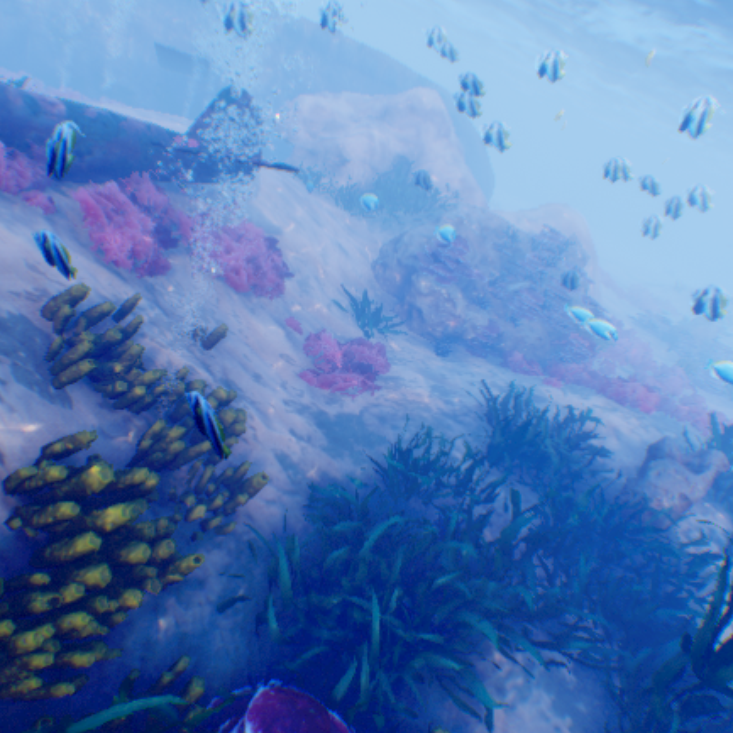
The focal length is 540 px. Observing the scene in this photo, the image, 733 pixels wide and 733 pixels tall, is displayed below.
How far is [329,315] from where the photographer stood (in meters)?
13.8

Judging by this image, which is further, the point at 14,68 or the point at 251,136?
the point at 14,68

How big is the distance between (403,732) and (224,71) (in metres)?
25.5

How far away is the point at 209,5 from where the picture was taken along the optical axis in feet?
76.6

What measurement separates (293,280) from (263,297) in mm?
1689

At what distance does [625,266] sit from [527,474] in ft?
155

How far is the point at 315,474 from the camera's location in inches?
330

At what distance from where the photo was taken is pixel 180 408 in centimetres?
678

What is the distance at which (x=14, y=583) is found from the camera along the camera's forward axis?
164 inches

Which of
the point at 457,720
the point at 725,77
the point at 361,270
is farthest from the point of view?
the point at 725,77

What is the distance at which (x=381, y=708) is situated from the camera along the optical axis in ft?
17.8

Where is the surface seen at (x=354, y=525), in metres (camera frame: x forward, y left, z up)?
(7.23, 0.16, -2.11)

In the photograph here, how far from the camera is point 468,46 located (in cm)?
6204

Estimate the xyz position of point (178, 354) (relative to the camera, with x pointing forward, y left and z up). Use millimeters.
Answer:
(7830, 2734, 173)

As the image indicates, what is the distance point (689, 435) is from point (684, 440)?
201 cm

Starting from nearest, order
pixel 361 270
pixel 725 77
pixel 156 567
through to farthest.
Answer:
pixel 156 567
pixel 361 270
pixel 725 77

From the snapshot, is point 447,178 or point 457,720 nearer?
point 457,720

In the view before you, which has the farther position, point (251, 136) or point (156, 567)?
point (251, 136)

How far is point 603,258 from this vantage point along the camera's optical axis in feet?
160

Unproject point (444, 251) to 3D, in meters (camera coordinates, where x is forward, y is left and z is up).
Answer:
(14.82, -2.12, 3.15)

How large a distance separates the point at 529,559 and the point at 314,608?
3011 millimetres

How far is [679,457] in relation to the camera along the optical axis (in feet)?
34.3

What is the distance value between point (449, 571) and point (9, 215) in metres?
7.24
